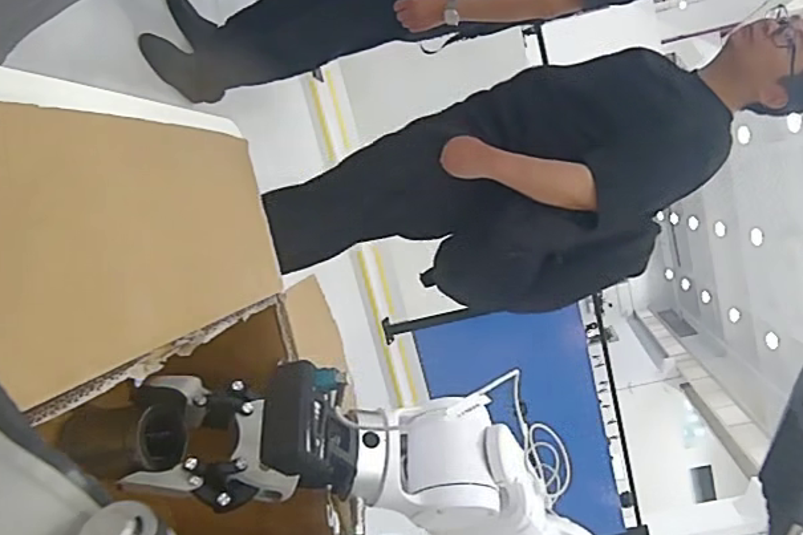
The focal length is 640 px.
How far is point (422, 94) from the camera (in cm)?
311.1
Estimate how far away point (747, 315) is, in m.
6.621
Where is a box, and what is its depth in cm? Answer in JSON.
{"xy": [69, 279], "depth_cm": 26.5}
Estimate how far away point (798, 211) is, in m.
5.884
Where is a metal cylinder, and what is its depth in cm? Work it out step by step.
Position in the image: (116, 445)
Opposite edges: (121, 408), (126, 477)
Size in the image = √((126 - 121)² + (477 - 408)²) = 69 px
Actual size ≈ 4.7 cm
Distance = focal length × actual size / size in the image = 640 × 4.7 / 69 = 43.6 cm
